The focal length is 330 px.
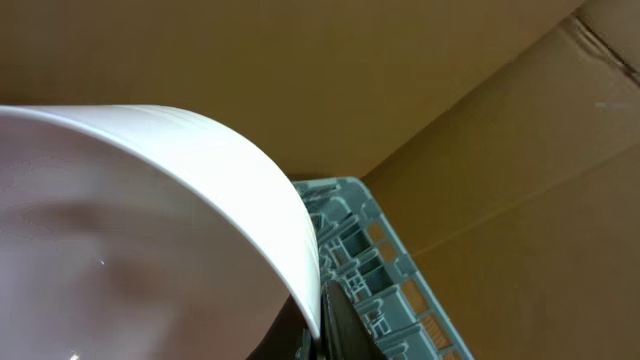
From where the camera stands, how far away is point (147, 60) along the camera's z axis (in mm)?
223

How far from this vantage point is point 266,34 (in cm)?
25.3

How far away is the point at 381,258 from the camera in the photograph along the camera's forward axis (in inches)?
18.57

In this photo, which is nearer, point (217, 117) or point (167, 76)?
point (167, 76)

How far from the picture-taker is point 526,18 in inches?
16.41

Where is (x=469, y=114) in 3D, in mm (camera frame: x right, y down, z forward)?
(261, -109, 552)

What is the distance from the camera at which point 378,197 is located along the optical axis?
0.659 meters

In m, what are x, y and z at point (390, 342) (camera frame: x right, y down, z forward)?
(0.098, 0.220, 0.433)

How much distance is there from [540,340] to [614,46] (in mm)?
439

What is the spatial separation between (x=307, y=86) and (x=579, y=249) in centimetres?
45.8

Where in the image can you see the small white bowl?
(150, 230)

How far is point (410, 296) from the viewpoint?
448 mm

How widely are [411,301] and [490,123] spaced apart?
317 mm

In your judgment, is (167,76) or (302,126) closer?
(167,76)

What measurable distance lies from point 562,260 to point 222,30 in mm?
550

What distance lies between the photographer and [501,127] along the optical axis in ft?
1.726

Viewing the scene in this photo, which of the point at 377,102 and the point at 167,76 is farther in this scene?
the point at 377,102

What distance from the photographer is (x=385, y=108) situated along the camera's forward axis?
17.56 inches
